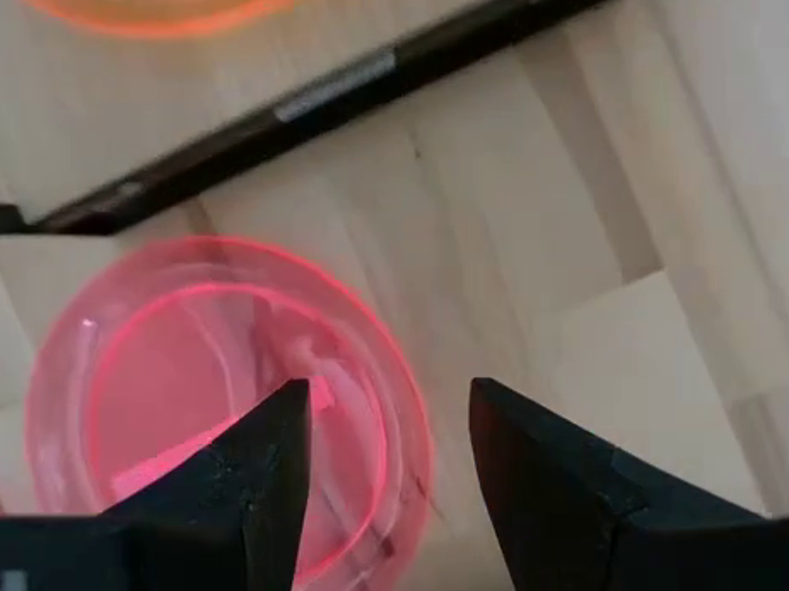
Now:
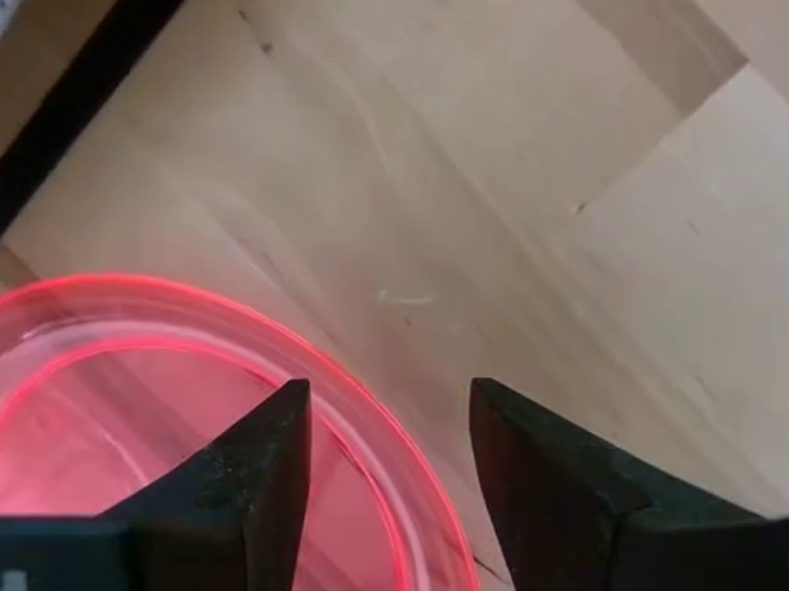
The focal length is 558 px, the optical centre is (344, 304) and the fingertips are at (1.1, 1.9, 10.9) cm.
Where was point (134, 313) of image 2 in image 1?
[273, 274]
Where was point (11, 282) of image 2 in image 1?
[196, 229]
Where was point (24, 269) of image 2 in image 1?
[209, 224]
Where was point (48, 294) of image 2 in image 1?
[218, 244]
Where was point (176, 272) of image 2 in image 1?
[313, 258]
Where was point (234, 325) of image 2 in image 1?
[335, 299]
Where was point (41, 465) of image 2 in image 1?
[165, 355]
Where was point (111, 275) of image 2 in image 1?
[269, 247]
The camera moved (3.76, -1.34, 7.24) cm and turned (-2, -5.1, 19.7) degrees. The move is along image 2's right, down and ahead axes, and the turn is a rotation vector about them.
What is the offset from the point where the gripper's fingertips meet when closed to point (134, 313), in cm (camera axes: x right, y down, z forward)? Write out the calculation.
Same point in image 1: (273, 274)
Lens distortion: small
With the camera's turn undone = (273, 274) rotated by (2, 5.1, -19.7) degrees = (313, 272)
Parallax in x = 313 - 134 = 179 px
Pixels from centre = 313 - 344 = -31 px
Depth = (focal length × move right - pixels from centre × move ahead) / parallax = (558 × 3.76 - (-31) × 7.24) / 179 = (2098.08 - (-224.44)) / 179 = 2322.52 / 179 = 13.0 cm
Right of the camera = (x - centre x) × depth / focal length = (134 - 344) × 13.0 / 558 = -4.9 cm
Down from the camera = (y - centre y) × depth / focal length = (313 - 304) × 13.0 / 558 = 0.2 cm
Offset = (right, down, depth) - fingertips = (-4.9, 0.2, 13.0) - (1.1, 1.9, 10.9) = (-6.0, -1.7, 2.1) cm
Would the fingertips close on that exact spot? no
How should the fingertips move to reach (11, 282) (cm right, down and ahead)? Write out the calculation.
Same point in image 1: (196, 229)
Lens distortion: small
With the camera's turn undone = (196, 229) rotated by (2, 5.1, -19.7) degrees = (227, 256)
Parallax in x = 227 - 11 = 216 px
Pixels from centre = 227 - 344 = -117 px
Depth = (focal length × move right - pixels from centre × move ahead) / parallax = (558 × 3.76 - (-117) × 7.24) / 216 = (2098.08 - (-847.08)) / 216 = 2945.16 / 216 = 13.6 cm
Right of the camera = (x - centre x) × depth / focal length = (11 - 344) × 13.6 / 558 = -8.1 cm
Down from the camera = (y - centre y) × depth / focal length = (282 - 304) × 13.6 / 558 = -0.5 cm
Offset = (right, down, depth) - fingertips = (-8.1, -0.5, 13.6) - (1.1, 1.9, 10.9) = (-9.2, -2.4, 2.7) cm
Would the fingertips close on that exact spot? no
